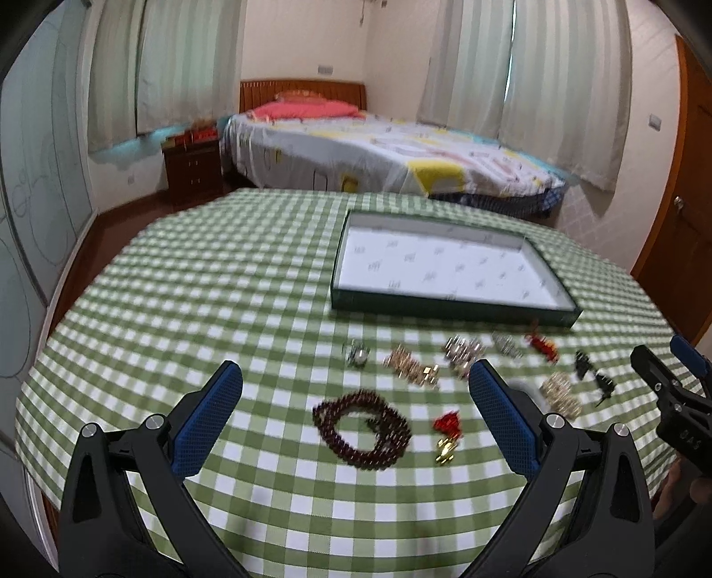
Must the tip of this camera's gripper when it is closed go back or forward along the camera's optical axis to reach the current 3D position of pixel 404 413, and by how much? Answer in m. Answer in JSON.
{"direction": "forward", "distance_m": 0.076}

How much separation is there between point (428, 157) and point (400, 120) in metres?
1.846

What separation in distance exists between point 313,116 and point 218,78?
925 millimetres

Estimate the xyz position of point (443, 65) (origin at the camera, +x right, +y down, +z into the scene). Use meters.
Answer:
(0.699, -1.770, 1.574)

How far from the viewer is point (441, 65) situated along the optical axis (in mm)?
1587

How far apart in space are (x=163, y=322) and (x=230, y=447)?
17.4cm

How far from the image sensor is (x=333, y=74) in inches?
86.43

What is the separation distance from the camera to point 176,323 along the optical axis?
25.8 centimetres

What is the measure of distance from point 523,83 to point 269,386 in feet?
6.870

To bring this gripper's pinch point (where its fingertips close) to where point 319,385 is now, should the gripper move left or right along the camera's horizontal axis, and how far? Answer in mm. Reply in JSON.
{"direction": "left", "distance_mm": 31}

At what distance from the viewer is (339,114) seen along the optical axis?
1.928m

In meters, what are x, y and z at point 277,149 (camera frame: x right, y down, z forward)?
(-0.376, -0.658, 1.161)

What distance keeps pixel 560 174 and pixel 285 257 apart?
185.0cm

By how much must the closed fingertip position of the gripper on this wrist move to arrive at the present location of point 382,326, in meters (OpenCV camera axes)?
(0.028, 0.006, 0.155)

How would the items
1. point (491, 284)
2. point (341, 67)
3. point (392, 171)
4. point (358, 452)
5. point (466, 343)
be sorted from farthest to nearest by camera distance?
1. point (341, 67)
2. point (392, 171)
3. point (491, 284)
4. point (466, 343)
5. point (358, 452)

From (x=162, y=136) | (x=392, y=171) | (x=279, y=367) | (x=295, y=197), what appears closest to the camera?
(x=279, y=367)

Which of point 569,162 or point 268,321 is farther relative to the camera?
point 569,162

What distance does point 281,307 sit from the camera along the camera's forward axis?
294 millimetres

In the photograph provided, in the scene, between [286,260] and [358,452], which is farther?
[286,260]

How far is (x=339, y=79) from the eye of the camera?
2265mm

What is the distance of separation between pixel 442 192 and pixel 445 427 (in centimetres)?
66.5

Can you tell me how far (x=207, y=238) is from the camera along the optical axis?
40.5cm

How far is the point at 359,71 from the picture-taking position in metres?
2.304

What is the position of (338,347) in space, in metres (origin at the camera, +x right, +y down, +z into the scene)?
(-0.017, 0.057, 0.258)

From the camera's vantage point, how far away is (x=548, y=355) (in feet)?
0.829

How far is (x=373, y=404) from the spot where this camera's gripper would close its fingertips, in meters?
0.101
